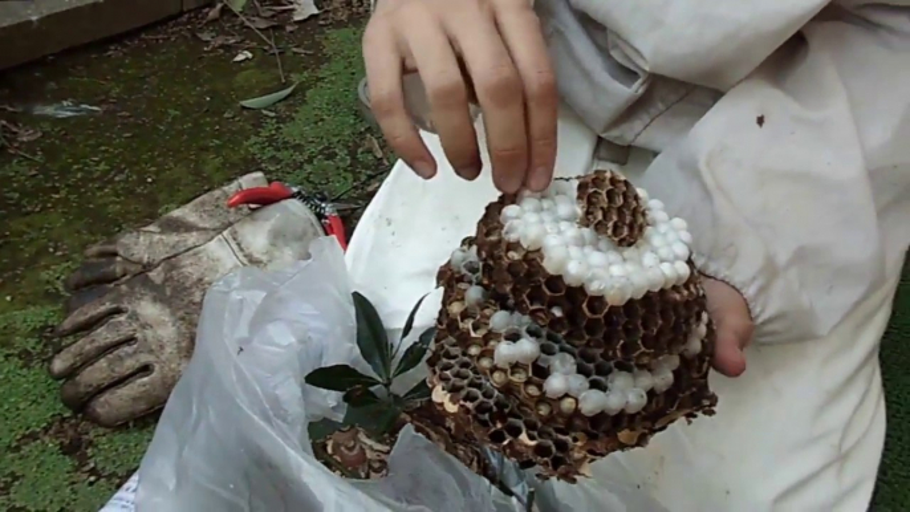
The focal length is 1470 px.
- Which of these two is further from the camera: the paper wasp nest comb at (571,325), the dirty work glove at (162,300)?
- The farther one is the dirty work glove.
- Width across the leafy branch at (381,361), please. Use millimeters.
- My estimate is 73 mm.
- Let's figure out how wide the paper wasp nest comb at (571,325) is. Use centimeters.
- 13.7 cm, roughly.
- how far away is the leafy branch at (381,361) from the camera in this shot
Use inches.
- It's 30.5 in away.
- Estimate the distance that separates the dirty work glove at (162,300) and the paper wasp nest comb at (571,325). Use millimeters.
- Close to 526 mm.
